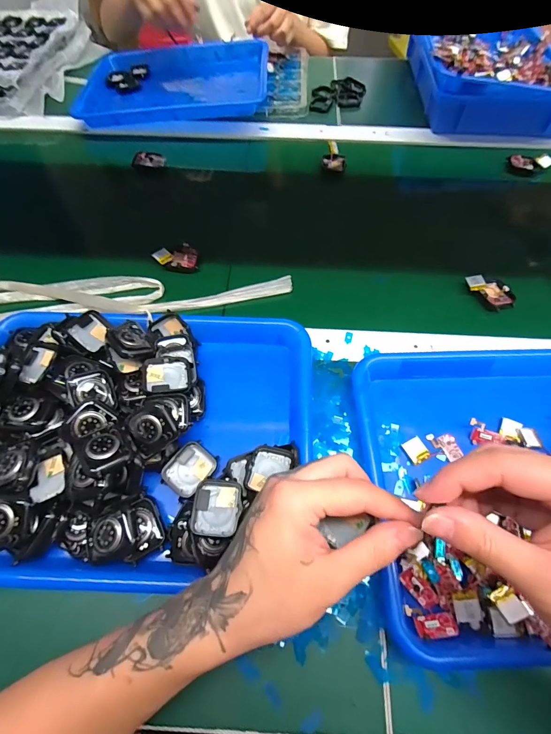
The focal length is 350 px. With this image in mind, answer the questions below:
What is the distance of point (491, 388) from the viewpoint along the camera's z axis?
0.36m

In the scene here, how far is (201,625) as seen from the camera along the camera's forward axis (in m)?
0.19

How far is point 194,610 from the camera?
0.638 feet

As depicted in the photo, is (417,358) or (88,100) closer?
(417,358)

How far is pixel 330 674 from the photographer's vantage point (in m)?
0.26

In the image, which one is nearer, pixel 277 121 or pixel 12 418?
pixel 12 418

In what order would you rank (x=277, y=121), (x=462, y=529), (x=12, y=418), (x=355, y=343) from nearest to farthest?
1. (x=462, y=529)
2. (x=12, y=418)
3. (x=355, y=343)
4. (x=277, y=121)

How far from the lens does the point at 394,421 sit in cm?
34.6

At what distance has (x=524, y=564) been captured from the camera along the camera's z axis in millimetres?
163

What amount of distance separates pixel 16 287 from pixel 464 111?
2.307ft

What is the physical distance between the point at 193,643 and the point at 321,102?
2.574 ft

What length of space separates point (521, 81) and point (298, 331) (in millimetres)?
554

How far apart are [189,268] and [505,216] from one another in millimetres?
1024

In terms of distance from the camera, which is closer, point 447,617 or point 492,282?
point 447,617

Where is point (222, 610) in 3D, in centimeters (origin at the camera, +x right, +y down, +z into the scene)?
(-2.8, 13.1, 18.7)

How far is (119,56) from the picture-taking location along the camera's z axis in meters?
0.68

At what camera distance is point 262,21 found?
64.9 centimetres

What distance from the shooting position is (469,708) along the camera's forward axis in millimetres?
255

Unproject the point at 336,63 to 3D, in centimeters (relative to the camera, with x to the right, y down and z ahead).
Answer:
(12.9, -64.4, 74.0)

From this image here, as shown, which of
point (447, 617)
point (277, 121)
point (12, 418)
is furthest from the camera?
point (277, 121)

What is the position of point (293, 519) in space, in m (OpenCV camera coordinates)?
(0.009, 0.081, 0.186)

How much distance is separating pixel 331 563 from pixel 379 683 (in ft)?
0.49

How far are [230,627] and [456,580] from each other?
19.0cm
